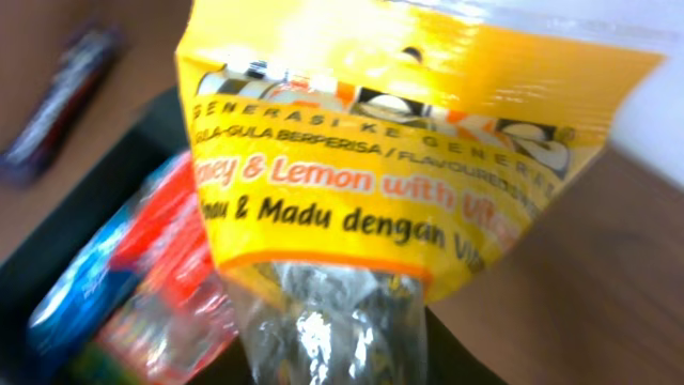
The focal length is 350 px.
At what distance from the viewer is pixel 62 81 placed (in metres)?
0.300

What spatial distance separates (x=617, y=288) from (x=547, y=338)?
0.259ft

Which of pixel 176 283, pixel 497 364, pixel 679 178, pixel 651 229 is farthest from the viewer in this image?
pixel 679 178

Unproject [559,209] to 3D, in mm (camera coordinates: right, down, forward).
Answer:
(203, 17, 316)

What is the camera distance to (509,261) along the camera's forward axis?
30.3cm

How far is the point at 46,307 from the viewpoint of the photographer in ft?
0.798

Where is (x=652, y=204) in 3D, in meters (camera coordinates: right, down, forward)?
(0.292, 0.013, 0.319)

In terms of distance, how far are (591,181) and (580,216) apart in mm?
37

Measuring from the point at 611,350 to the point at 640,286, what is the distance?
0.207ft

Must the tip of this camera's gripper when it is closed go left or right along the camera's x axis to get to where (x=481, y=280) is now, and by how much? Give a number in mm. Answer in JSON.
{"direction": "right", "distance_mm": 124}

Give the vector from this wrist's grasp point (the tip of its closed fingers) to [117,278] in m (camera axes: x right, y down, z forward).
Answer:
(-0.153, 0.026, 0.143)

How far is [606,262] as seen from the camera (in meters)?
0.305

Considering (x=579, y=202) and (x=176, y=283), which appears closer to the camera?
(x=176, y=283)

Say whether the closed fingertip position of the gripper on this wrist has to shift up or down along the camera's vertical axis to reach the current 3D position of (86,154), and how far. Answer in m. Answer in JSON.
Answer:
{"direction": "up", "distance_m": 0.068}

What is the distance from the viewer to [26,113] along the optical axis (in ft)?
1.055

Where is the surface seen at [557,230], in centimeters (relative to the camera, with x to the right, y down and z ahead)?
(19.7, 3.6, 31.1)

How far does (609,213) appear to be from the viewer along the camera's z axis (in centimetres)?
31.6

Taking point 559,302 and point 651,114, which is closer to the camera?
point 559,302

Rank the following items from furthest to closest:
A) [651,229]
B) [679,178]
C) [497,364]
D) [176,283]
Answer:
[679,178]
[651,229]
[497,364]
[176,283]

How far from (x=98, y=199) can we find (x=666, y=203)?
1.585ft

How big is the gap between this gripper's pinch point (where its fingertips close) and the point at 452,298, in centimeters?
23.0

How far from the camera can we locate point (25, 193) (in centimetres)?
30.5

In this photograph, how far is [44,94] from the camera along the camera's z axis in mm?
326

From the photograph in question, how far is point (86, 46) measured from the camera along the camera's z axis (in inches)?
12.30

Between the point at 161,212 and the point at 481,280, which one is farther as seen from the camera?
the point at 481,280

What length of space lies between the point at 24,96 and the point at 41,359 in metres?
0.242

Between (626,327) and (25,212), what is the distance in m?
0.530
